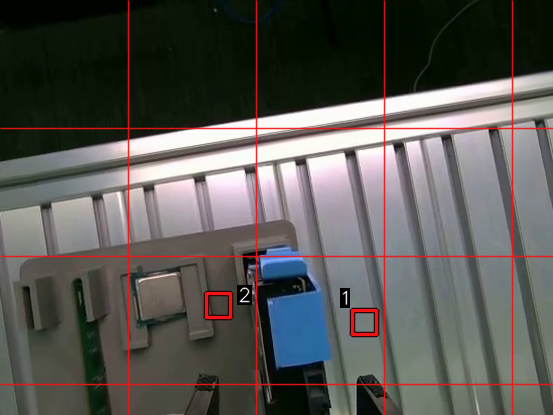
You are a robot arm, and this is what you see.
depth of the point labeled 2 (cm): 29.2
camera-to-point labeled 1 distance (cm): 30.6
